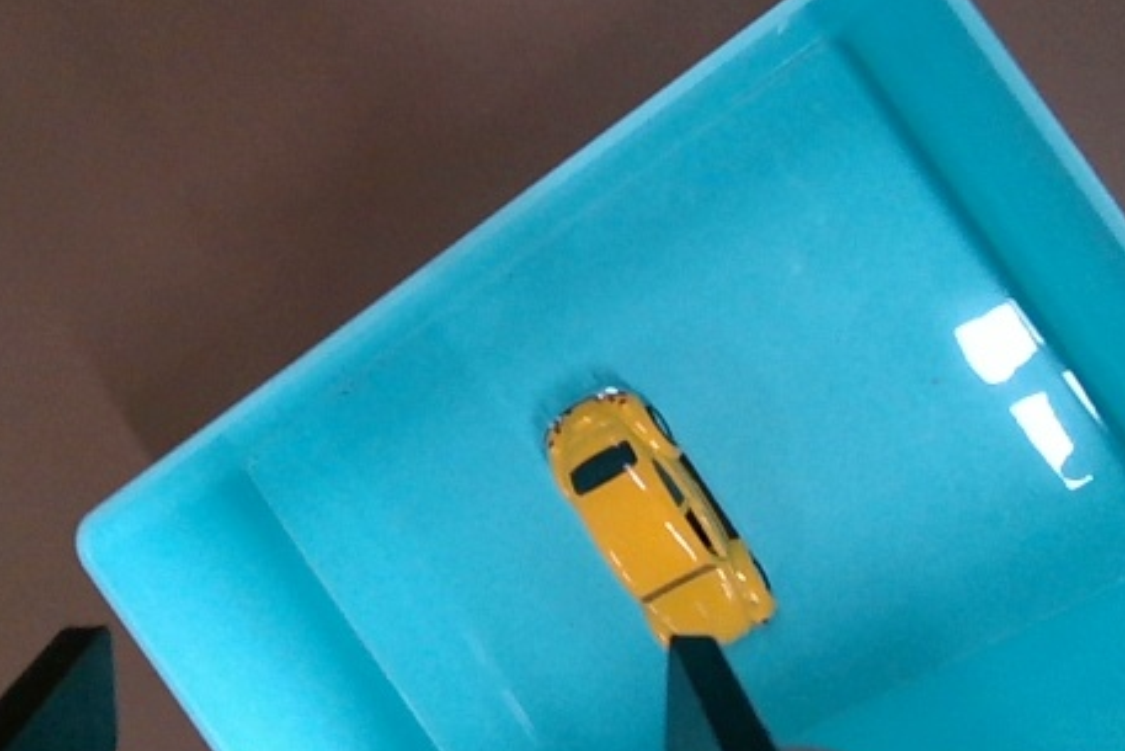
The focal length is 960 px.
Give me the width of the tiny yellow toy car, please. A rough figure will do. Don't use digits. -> four centimetres
